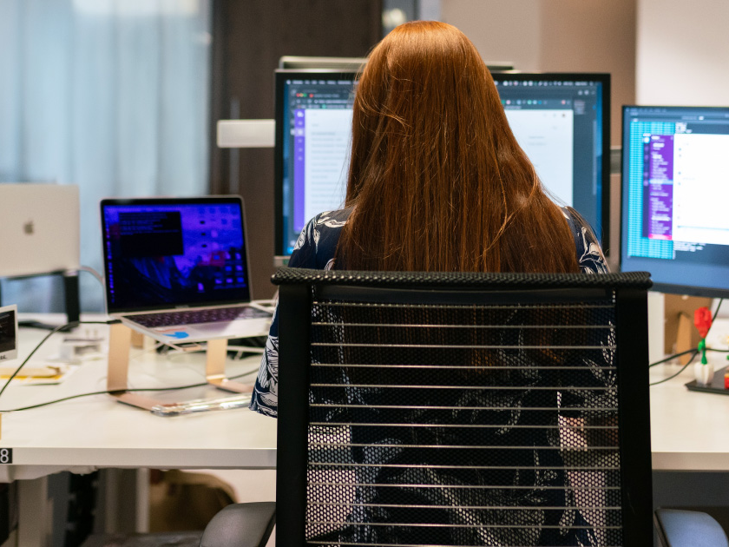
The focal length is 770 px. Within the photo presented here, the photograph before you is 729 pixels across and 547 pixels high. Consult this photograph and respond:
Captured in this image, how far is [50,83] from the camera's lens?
153 inches

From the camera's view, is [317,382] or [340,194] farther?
[340,194]

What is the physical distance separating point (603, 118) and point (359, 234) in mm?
788

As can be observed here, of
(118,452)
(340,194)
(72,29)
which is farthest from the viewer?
(72,29)

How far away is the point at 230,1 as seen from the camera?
3833 mm

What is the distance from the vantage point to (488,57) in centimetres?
360

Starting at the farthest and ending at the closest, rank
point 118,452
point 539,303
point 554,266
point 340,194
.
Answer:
point 340,194
point 118,452
point 554,266
point 539,303

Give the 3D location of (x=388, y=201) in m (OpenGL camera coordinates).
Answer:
(0.03, 0.08, -0.87)

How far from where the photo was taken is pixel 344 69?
61.5 inches

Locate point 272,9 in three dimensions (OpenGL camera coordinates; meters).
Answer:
(-0.45, 1.29, -3.81)

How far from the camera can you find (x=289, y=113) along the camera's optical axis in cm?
155

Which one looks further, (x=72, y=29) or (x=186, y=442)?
(x=72, y=29)

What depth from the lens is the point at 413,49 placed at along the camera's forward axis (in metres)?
0.92

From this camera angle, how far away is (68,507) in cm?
177

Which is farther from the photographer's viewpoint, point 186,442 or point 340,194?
point 340,194

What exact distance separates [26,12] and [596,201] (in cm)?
334

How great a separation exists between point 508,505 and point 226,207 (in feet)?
3.18

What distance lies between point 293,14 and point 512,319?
3410 mm

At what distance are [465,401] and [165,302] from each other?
2.95 ft

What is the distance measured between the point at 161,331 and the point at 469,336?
799 millimetres

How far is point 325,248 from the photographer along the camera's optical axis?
0.94 metres

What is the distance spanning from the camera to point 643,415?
685 millimetres

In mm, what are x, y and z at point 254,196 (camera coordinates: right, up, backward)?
(-549, 386, -3909)
